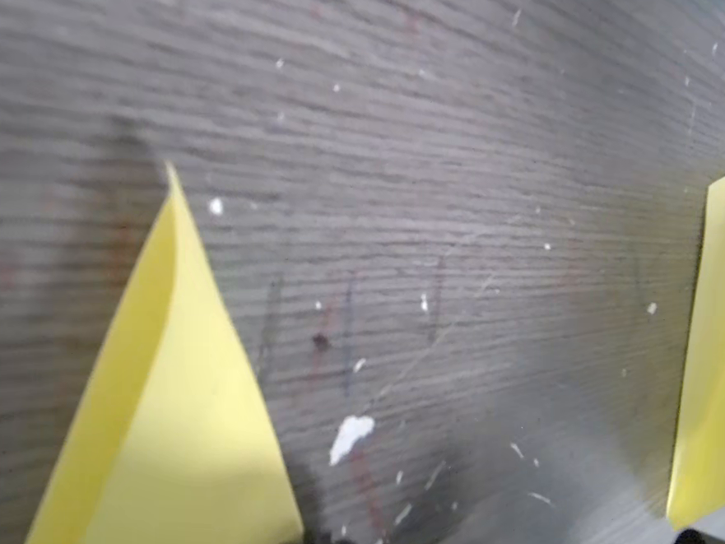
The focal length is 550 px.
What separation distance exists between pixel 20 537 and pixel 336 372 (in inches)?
1.99

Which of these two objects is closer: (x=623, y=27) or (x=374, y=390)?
(x=374, y=390)

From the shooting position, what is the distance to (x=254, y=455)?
0.081m

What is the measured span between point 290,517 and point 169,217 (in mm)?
52

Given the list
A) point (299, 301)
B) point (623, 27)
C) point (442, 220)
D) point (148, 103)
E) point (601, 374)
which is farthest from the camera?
point (601, 374)

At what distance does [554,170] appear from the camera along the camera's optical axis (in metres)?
0.129

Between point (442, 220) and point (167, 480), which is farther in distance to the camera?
point (442, 220)

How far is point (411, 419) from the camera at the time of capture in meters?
0.112

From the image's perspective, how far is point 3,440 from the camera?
0.058m

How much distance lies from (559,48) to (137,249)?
3.78 inches

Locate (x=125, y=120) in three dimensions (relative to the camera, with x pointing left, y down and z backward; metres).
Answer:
(0.027, -0.016, -0.061)

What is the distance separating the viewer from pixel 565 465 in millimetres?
170

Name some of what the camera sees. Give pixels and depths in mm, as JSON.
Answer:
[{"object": "yellow paper", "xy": [150, 471], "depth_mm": 68}]

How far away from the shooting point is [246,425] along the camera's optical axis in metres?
0.079

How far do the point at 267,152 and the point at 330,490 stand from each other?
0.189 ft

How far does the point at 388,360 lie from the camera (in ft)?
0.338

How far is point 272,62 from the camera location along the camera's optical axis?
73 millimetres

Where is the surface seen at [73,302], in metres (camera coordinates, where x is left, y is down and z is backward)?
(0.034, 0.003, -0.061)
